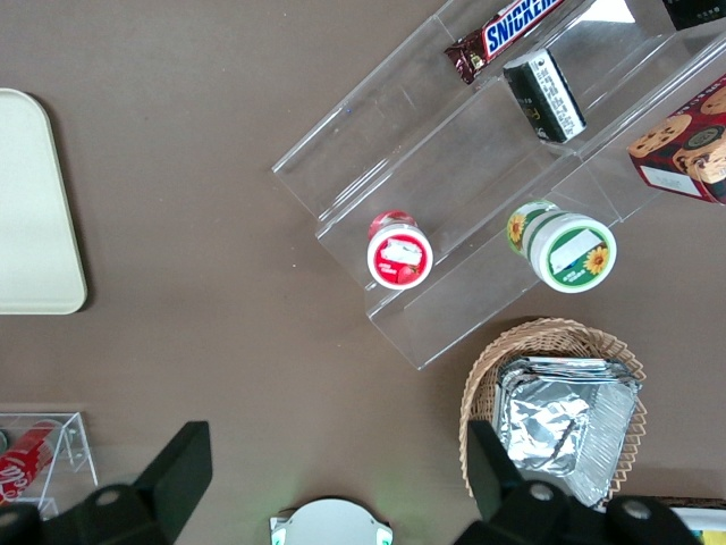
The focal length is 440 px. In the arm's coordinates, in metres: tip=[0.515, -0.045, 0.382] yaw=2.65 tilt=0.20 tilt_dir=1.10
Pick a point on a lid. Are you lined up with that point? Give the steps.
Lid: pixel (573, 254)
Spot straight below the gripper: (357, 230)
Offset right in the image ≈ 0.152 m
Offset up in the image ≈ 0.012 m, after correcting for the viewing angle (in raw pixels, the point is below the landing spot)
Image right, in the arm's axes = (cos(yaw), sin(yaw)) = (cos(2.65), sin(2.65)) = (-0.882, 0.472)
Image up, in the arm's axes = (-sin(yaw), cos(yaw)) = (-0.472, -0.882)
Move = offset right * image right + offset up * image up = 0.152 * (-0.882, 0.472) + 0.012 * (-0.472, -0.882) = (-0.140, 0.061) m
Goal = tip + move = (0.515, -0.045) + (-0.140, 0.061) = (0.375, 0.016) m
Length of the move = sqrt((-0.140)^2 + 0.061^2) = 0.153 m
Lined up (within 0.02 m)? 0.153 >= 0.02, so no
